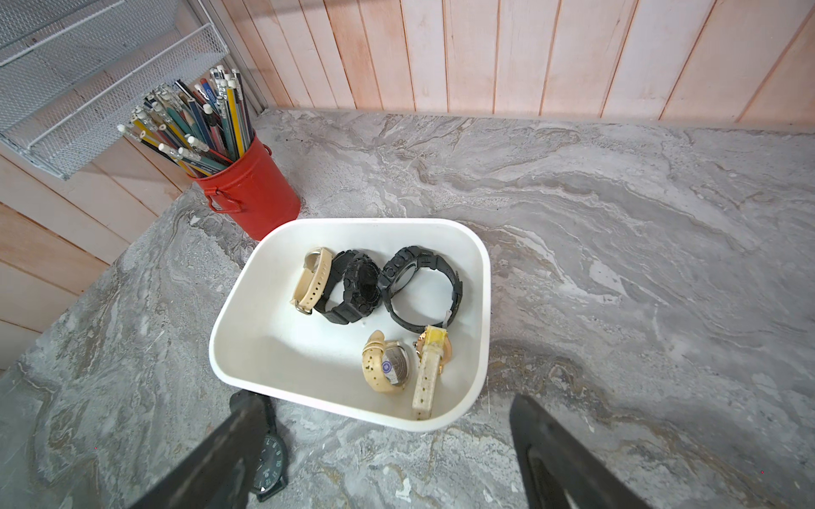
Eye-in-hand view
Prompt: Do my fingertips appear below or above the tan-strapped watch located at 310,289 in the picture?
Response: Below

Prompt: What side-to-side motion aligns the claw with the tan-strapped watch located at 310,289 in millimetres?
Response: 85 mm left

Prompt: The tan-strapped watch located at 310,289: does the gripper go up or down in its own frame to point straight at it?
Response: Down

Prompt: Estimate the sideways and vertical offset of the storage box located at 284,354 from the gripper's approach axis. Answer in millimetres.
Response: 115 mm left, 139 mm down

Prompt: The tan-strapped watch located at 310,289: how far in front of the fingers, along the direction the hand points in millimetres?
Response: Roughly 184 mm

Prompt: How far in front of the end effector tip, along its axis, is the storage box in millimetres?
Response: Roughly 162 mm

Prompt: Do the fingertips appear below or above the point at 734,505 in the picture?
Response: Above

